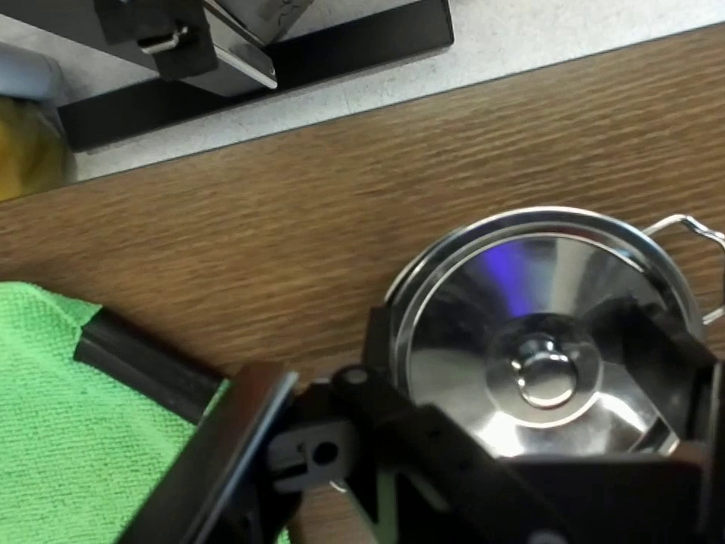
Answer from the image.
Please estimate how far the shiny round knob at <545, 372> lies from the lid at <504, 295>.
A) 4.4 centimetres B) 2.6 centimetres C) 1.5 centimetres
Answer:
B
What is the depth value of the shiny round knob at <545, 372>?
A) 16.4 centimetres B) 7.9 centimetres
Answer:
A
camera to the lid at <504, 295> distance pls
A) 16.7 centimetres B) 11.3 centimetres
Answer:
A
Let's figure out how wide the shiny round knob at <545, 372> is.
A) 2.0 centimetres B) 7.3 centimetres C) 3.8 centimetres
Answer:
A
